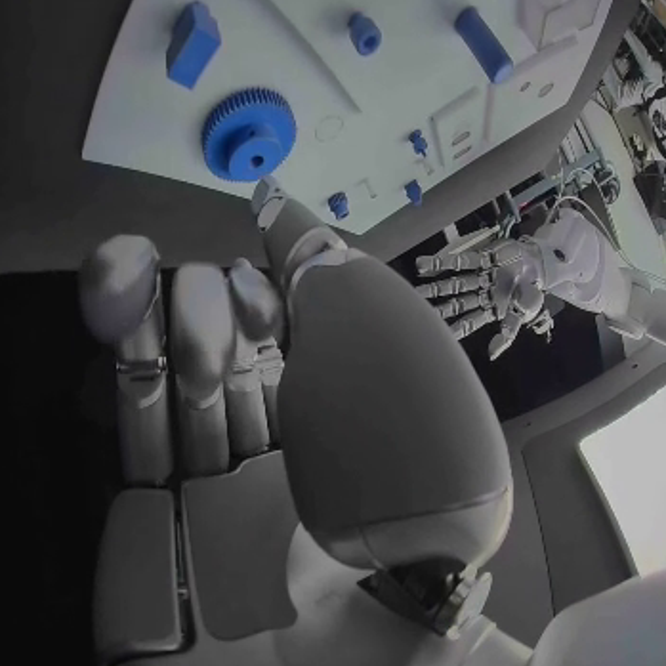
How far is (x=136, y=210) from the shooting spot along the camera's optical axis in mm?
147

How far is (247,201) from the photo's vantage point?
212mm

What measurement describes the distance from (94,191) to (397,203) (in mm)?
367

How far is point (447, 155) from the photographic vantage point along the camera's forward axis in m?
0.255

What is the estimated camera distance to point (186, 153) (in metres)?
0.124

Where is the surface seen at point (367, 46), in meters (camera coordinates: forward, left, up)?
(0.085, -0.018, 0.101)

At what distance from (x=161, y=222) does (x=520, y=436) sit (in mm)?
2992

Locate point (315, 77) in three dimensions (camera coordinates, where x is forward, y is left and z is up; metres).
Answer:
(0.117, 0.008, 0.117)

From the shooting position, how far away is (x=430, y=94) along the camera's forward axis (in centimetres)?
16.3

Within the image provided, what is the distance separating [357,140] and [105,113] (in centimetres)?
18.1

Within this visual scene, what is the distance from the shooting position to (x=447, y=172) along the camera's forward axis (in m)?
0.325

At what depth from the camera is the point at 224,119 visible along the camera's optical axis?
0.105 meters

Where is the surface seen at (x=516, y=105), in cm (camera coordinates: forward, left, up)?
(20.0, -21.3, 19.5)

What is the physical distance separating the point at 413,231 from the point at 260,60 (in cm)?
53.3

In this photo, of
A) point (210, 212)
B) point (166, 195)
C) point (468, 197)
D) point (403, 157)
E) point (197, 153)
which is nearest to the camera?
point (197, 153)

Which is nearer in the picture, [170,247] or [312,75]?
[312,75]

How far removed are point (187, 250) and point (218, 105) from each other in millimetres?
157

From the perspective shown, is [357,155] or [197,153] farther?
[357,155]

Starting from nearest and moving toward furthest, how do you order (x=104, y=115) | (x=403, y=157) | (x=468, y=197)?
(x=104, y=115) < (x=403, y=157) < (x=468, y=197)

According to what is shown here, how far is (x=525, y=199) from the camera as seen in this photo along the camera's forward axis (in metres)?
1.087

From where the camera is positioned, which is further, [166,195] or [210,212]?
[210,212]

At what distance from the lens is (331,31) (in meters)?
0.083

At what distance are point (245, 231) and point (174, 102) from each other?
0.552 feet
